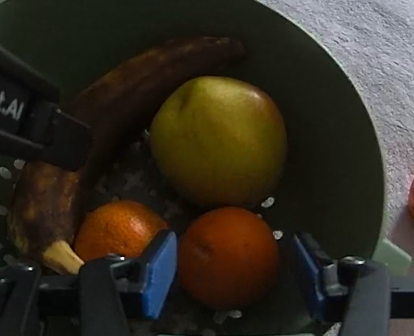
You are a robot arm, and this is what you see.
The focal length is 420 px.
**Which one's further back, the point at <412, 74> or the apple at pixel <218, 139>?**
the point at <412, 74>

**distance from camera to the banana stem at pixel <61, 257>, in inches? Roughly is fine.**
6 inches

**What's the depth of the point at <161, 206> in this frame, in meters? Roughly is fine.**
0.22 meters

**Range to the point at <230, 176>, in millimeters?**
185 millimeters

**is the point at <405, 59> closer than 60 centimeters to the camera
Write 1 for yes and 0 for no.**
1

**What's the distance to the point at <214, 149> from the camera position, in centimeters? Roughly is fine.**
18 centimeters

